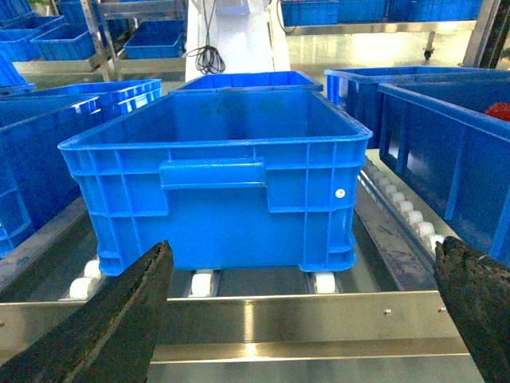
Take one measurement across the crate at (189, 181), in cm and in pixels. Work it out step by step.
Real span ≈ 29.6 cm
Opposite edges: (80, 183), (356, 178)
Span in the image = √((356 - 80)² + (183 - 178)²) = 276 px
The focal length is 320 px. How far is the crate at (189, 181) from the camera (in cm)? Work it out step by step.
Depth = focal length × real span / span in the image = 320 × 29.6 / 276 = 34.3 cm
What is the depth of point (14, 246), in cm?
43.5
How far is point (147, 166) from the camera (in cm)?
32.6
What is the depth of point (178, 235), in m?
0.363
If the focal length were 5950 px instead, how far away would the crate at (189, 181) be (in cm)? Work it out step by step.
Depth = focal length × real span / span in the image = 5950 × 29.6 / 276 = 638.1 cm
